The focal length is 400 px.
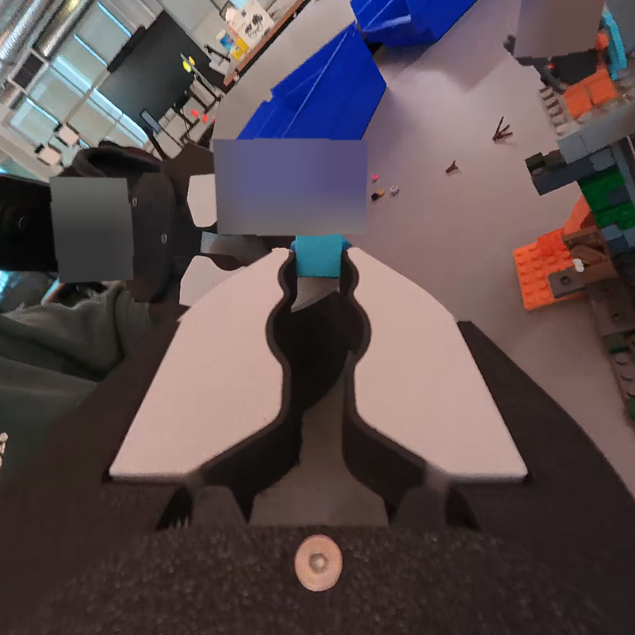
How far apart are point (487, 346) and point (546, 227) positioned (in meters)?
0.21

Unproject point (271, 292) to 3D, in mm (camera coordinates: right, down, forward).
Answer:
(-12, -7, 104)

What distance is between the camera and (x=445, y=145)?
394 mm

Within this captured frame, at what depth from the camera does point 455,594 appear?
0.164ft

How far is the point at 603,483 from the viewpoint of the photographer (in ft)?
0.21

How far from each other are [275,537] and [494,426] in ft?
0.14

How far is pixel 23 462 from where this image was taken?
28.3cm

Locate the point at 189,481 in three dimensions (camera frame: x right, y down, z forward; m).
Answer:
(-0.020, 0.025, 0.066)

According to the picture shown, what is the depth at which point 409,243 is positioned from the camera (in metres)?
0.35

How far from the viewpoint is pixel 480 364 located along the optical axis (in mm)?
84

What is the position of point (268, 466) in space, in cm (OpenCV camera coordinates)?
(-0.9, 2.6, 7.5)

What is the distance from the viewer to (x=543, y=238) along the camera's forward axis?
0.24 meters

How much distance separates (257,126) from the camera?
0.66m

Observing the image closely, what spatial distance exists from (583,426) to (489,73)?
0.39 metres

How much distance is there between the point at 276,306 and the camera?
100 millimetres

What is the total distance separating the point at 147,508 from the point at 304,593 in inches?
1.04

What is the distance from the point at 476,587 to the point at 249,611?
2.6cm
